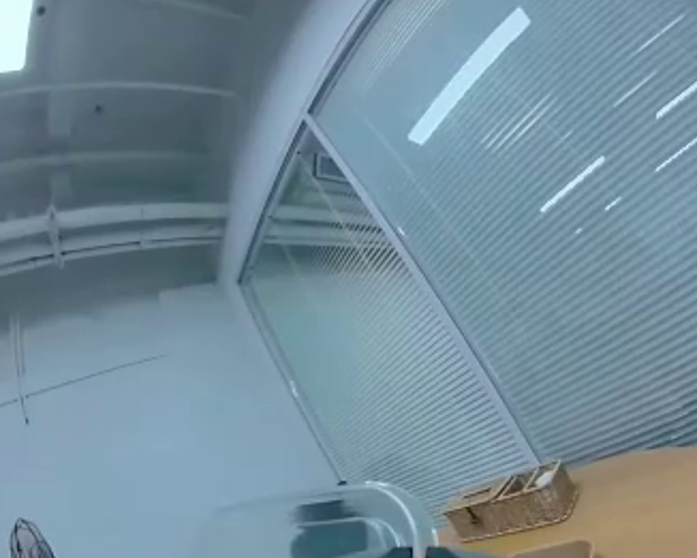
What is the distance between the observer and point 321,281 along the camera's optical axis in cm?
150.6

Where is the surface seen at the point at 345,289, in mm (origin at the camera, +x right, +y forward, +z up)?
(-14, 1378, -43)

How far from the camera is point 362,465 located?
4.595 ft

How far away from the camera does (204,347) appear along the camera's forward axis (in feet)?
6.61

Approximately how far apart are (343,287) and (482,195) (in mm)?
692

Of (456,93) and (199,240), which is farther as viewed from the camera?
(199,240)

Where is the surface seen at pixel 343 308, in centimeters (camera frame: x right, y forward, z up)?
(-2.5, 140.4, -12.6)

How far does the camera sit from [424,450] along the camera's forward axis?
3.563 ft

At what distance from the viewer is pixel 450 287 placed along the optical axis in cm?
98.9

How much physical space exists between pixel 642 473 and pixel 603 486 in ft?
0.30

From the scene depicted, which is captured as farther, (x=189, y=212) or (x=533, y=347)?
(x=189, y=212)

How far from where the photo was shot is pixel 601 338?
637mm

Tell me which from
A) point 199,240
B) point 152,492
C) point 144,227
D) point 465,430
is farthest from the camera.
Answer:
point 199,240

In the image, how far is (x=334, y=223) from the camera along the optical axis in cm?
140.6

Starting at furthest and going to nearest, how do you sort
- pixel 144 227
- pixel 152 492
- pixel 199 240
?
pixel 199 240, pixel 144 227, pixel 152 492

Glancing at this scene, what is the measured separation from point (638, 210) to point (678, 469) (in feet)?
1.88

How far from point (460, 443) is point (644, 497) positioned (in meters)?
0.68

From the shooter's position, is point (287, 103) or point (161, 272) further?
point (161, 272)

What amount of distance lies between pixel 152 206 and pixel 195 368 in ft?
3.23

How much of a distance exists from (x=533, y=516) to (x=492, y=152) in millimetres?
933

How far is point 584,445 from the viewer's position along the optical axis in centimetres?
63.9

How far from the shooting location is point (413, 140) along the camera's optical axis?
1.07 metres

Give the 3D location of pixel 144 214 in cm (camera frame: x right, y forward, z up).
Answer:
(-117.6, 185.4, 41.9)
